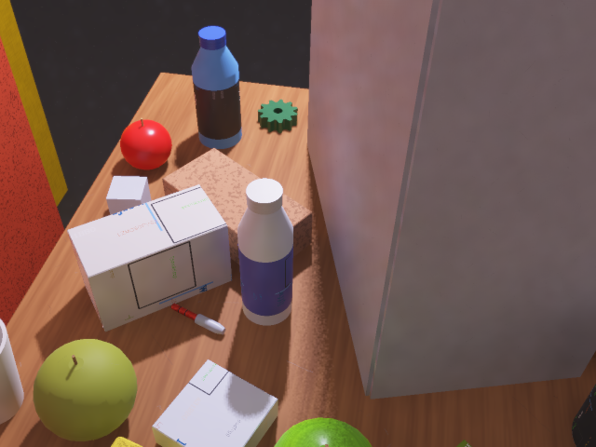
- The bottle located at <216, 90> is it farther from camera than the box located at <216, 413>? Write 1 for yes and 0 for no.
- 1
- Find which of the point at <320, 113> and the point at <566, 309> lies farther from the camera.
- The point at <320, 113>
- Is the gap between the camera and the point at <264, 434> smaller than 16 inches? Write 1 for yes and 0 for no.
- 0
- In terms of distance from the camera, does the point at <423, 395> exceed the point at <385, 61>? Write 1 for yes and 0 for no.
- 1
- What's the distance to the point at <196, 88> from the camera position, in inches?
- Approx. 30.1 inches
- Depth reading at the point at <378, 237>, in inches?
- Approx. 18.8 inches
